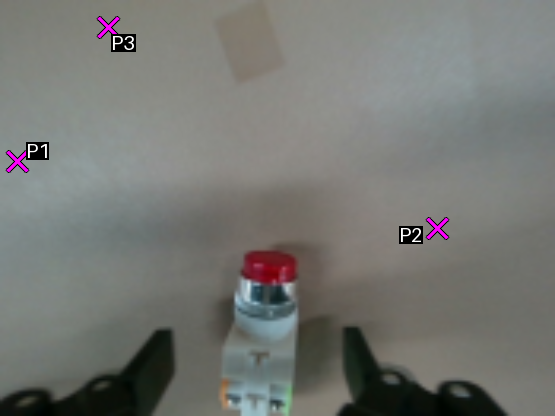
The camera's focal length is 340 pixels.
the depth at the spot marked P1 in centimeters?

In this image, the depth of the spot marked P1 is roughly 15.9 centimeters.

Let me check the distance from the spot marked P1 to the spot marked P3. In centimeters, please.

The spot marked P1 and the spot marked P3 are 7.7 centimeters apart.

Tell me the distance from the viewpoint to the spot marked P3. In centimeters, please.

The distance between the lens and the spot marked P3 is 14.6 centimeters.

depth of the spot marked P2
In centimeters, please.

In camera coordinates, the spot marked P2 has a depth of 15.3 centimeters.

